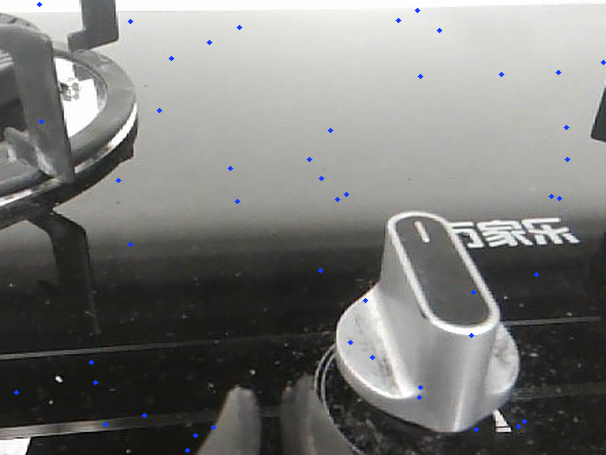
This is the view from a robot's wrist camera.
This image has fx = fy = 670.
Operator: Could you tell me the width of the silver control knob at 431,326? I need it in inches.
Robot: 1.6in.
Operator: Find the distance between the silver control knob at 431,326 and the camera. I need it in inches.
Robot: 5.5in.
